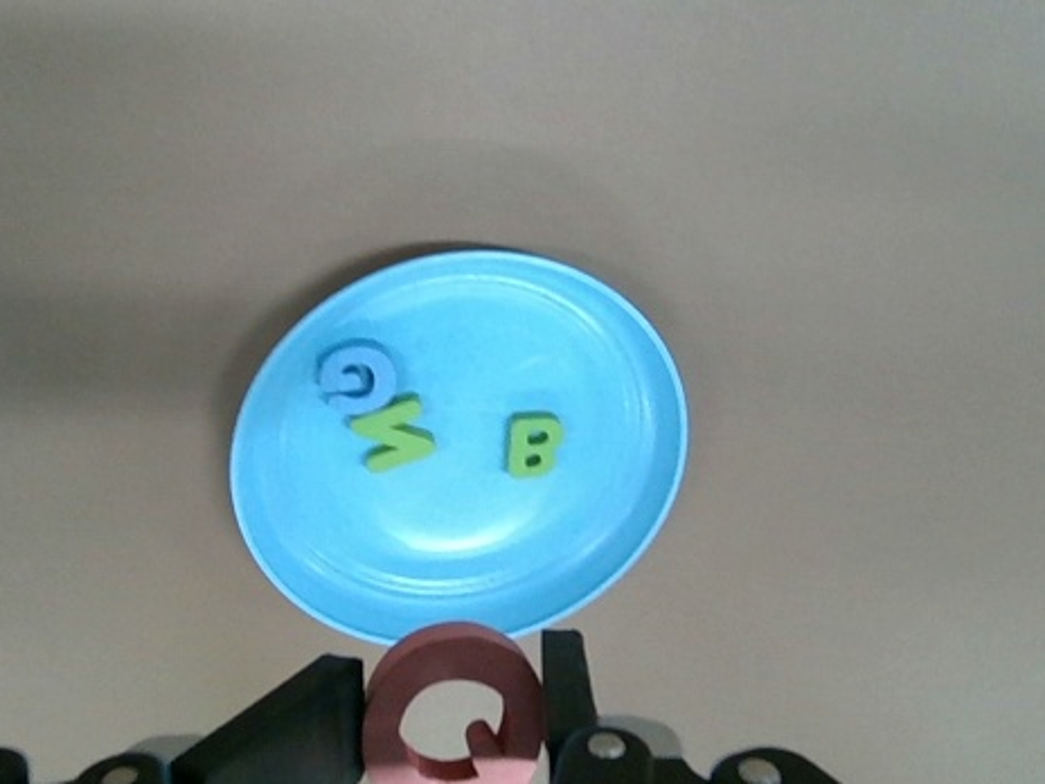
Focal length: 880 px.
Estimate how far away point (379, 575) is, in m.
0.409
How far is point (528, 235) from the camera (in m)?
0.361
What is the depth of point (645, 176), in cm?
36.1
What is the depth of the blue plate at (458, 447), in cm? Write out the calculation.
True span ≈ 19.5 cm
Edges: (233, 456), (685, 431)
Span in pixels = √((685 − 233)² + (456 − 431)²) = 453 px
Depth = focal length × true span / span in pixels = 880 × 19.5 / 453 = 37.9 cm
